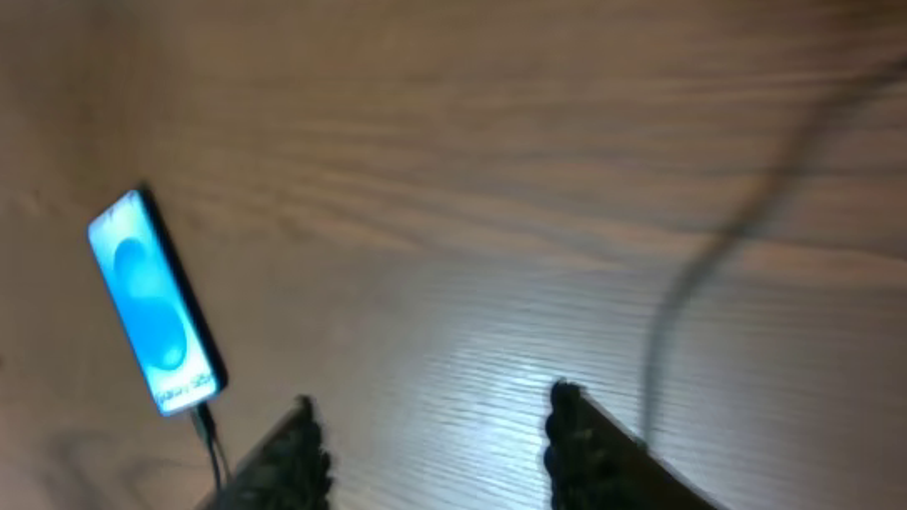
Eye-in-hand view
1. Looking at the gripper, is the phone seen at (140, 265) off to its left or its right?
left
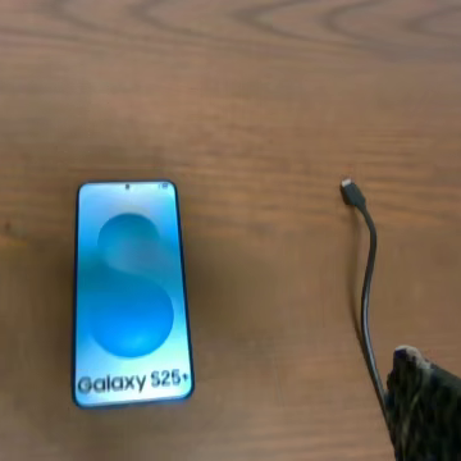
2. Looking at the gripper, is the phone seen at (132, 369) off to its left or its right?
left
